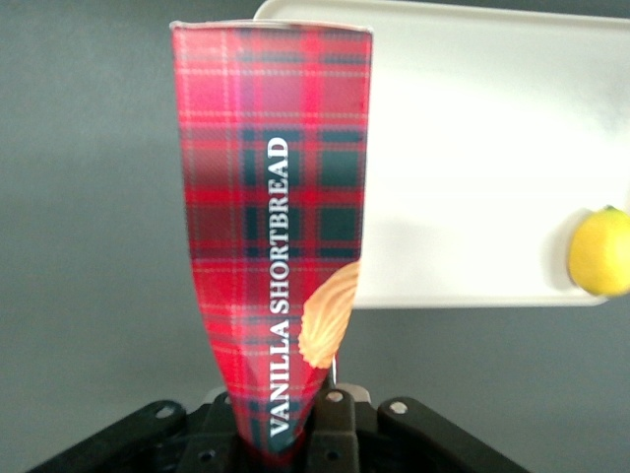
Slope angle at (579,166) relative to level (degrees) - 1 deg
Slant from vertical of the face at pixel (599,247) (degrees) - 13 deg
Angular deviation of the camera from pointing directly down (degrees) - 14 deg
